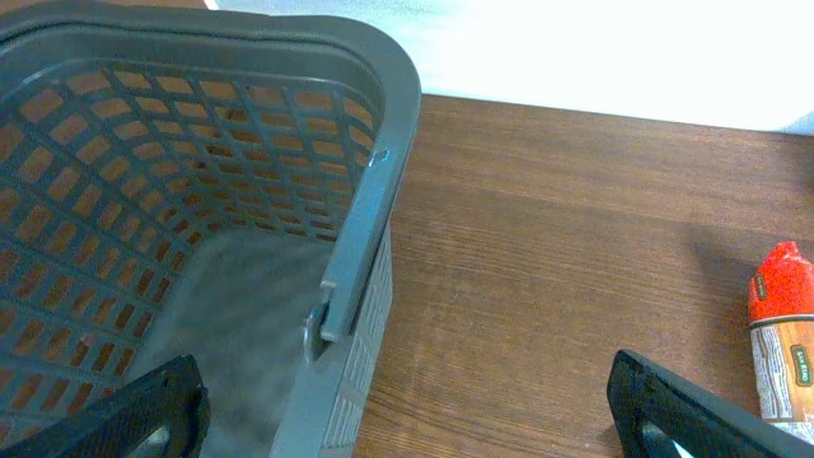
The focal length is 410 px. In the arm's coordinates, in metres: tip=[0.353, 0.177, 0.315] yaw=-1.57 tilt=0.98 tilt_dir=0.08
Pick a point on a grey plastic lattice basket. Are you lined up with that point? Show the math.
Grey plastic lattice basket: at (201, 125)
Spot straight below the gripper: (445, 442)
Offset right in the image ≈ -0.177 m
Offset up in the image ≈ 0.209 m
Image right, in the arm's axes = (cos(yaw), sin(yaw)) = (cos(-1.57), sin(-1.57)) = (0.001, -1.000)
Image up, in the arm's axes = (-sin(yaw), cos(yaw)) = (1.000, 0.001)
Move = offset right · image right + offset up · image up = -0.177 · (0.001, -1.000) + 0.209 · (1.000, 0.001) = (0.209, 0.177) m
New position = tip + move = (0.353, 0.177) + (0.209, 0.177) = (0.562, 0.354) m
Distance to move = √(0.209² + 0.177²) = 0.274 m
Lined up (within 0.02 m)? 0.274 ≥ 0.02, so no
